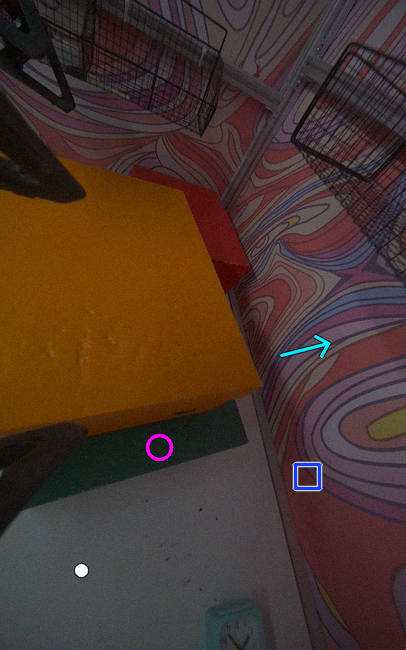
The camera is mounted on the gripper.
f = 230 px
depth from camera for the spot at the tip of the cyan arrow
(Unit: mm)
Approximately 405 millimeters.
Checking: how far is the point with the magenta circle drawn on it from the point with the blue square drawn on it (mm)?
Approximately 274 millimeters.
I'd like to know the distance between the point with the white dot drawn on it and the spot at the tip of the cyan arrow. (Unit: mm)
Approximately 446 millimeters.
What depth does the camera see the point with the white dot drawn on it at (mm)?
Approximately 269 millimeters.
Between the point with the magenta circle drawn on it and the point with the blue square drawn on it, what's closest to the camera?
The point with the magenta circle drawn on it.
